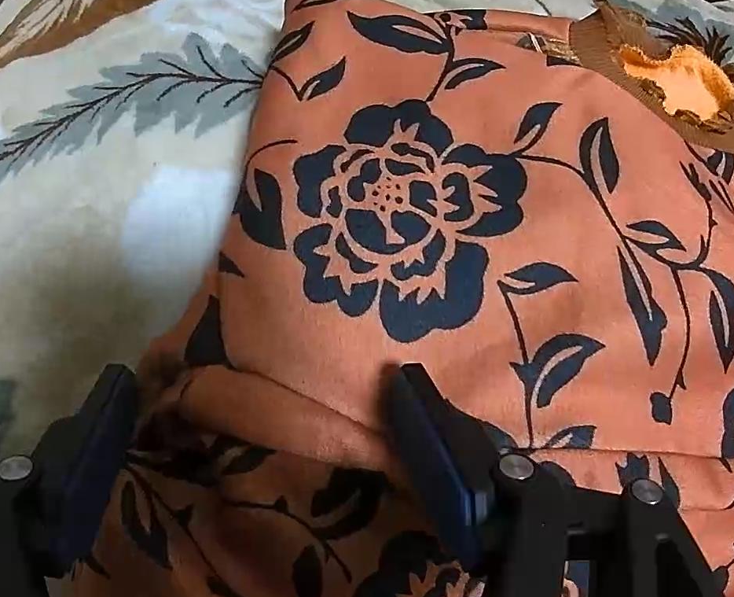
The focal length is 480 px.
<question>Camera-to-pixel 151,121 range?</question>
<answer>167 mm</answer>
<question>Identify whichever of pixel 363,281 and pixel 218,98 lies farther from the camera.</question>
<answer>Pixel 218,98</answer>
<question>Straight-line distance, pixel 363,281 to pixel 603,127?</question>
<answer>105 mm</answer>
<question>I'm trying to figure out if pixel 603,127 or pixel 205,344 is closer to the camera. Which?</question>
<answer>Pixel 205,344</answer>
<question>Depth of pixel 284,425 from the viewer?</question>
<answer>112 mm</answer>
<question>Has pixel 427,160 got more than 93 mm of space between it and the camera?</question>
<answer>Yes</answer>
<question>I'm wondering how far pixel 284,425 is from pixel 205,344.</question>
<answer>28 mm</answer>
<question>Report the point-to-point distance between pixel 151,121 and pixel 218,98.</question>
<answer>30 mm</answer>
